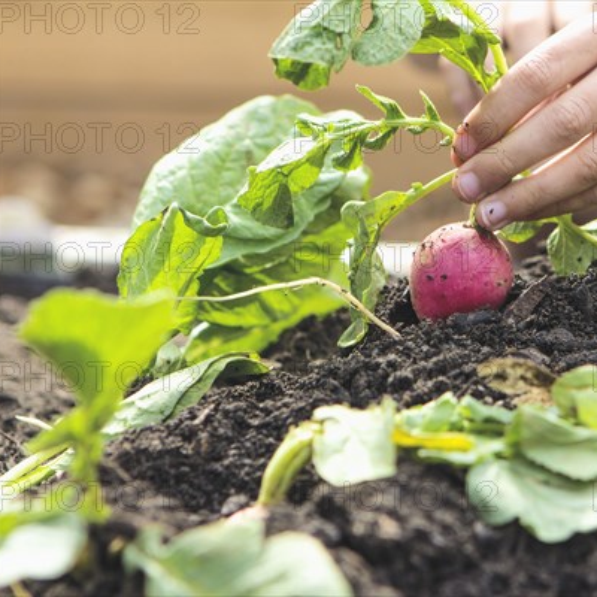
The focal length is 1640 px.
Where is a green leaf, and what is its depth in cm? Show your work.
Location: (323, 155)
Edges: (239, 203), (429, 109)
Size in the image = √((429 − 239)² + (203 − 109)²) = 212 px
Physical size ≈ 7.2 cm
Distance = focal length × physical size / size in the image = 1640 × 7.2 / 212 = 55.7 cm
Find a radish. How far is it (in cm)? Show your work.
Location: (458, 272)
Edges: (411, 291), (508, 251)
Size in the image = √((508 − 411)² + (291 − 251)²) = 105 px
Physical size ≈ 3.6 cm
Distance = focal length × physical size / size in the image = 1640 × 3.6 / 105 = 56.2 cm
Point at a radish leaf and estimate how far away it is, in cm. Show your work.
Location: (179, 391)
Edges: (103, 430), (254, 357)
Size in the image = √((254 − 103)² + (430 − 357)²) = 168 px
Physical size ≈ 5.4 cm
Distance = focal length × physical size / size in the image = 1640 × 5.4 / 168 = 52.7 cm
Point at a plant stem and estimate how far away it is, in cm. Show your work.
Location: (305, 284)
Edges: (179, 299), (397, 332)
Size in the image = √((397 − 179)² + (332 − 299)²) = 220 px
Physical size ≈ 7.3 cm
Distance = focal length × physical size / size in the image = 1640 × 7.3 / 220 = 54.4 cm
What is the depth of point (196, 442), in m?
0.499
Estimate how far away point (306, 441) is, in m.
0.461
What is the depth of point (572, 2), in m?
0.666
